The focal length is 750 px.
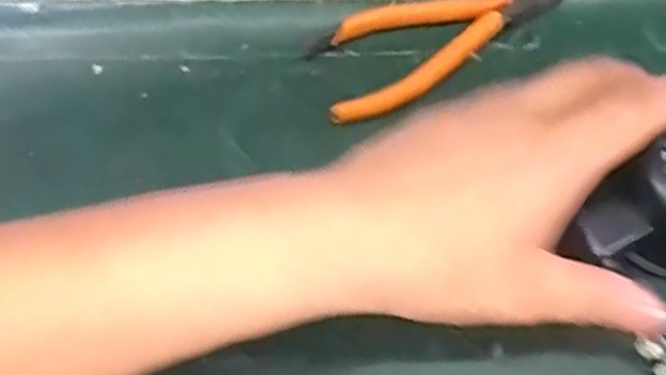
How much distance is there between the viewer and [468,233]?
214 mm

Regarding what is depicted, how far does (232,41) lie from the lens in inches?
14.14

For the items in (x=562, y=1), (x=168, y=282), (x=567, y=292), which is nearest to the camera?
(x=168, y=282)

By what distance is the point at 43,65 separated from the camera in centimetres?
35.8

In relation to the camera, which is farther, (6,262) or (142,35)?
(142,35)

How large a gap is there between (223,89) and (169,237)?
0.158 meters

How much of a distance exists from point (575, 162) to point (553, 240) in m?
0.028

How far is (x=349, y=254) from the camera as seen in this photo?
21.2 centimetres

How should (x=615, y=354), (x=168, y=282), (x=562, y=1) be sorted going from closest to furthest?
(x=168, y=282), (x=615, y=354), (x=562, y=1)

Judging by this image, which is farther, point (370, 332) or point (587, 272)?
point (370, 332)

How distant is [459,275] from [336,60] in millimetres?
164

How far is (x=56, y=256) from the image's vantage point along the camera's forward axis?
211mm

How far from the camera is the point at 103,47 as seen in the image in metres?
0.360

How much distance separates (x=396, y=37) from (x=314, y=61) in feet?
0.131

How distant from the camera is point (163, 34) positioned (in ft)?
1.179

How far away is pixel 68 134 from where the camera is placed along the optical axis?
0.354 m

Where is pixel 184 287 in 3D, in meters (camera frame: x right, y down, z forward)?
(-0.040, 0.027, 0.204)

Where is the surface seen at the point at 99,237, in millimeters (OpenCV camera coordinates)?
(-65, 14, 213)

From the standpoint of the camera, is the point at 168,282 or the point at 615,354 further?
the point at 615,354

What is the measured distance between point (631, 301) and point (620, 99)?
0.066 meters

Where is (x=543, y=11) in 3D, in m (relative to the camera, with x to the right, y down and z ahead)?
(0.098, -0.082, 0.341)

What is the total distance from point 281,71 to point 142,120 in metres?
0.068

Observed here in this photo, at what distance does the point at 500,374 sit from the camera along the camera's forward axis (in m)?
0.283
